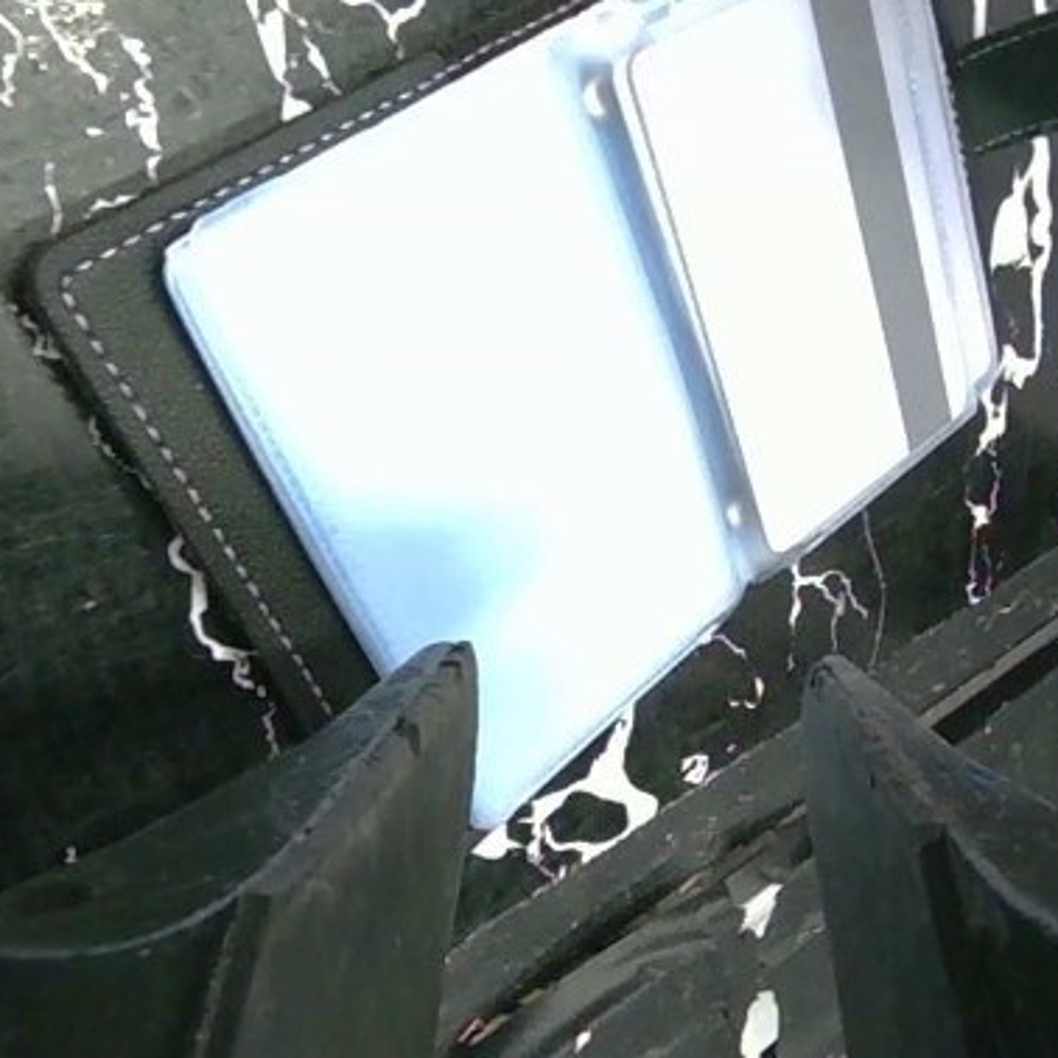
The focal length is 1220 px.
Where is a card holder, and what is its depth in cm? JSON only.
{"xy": [522, 348], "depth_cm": 16.7}
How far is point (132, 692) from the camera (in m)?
0.151
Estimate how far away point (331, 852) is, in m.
0.085
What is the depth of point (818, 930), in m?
0.268
